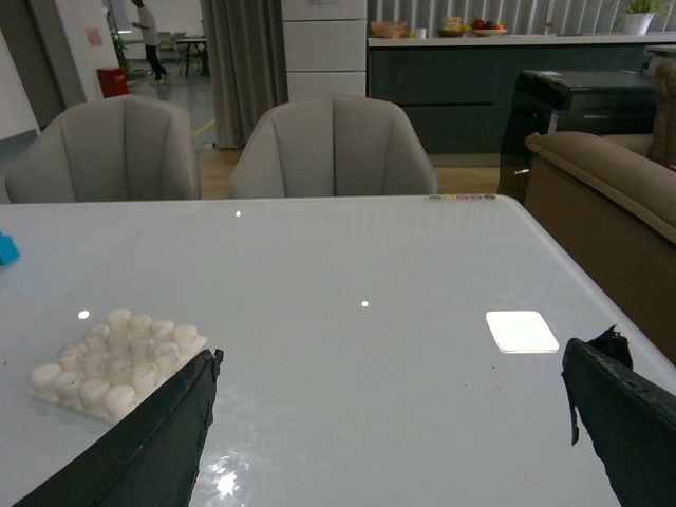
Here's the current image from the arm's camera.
Is the surface at (118, 390) further away from the camera than the surface at (32, 155)? Write 1 for yes and 0 for no.
0
Depth-wise, the surface at (538, 229) or the surface at (489, 395): which comes first?
The surface at (489, 395)
What is the depth value of the surface at (598, 449)?
8.9 centimeters
The surface at (32, 155) is how far from the surface at (118, 390)?
92.0 centimeters
the depth at the surface at (492, 281)?
61.0 centimeters
Guess how far the surface at (501, 263) is from the lens.
65.2 centimeters
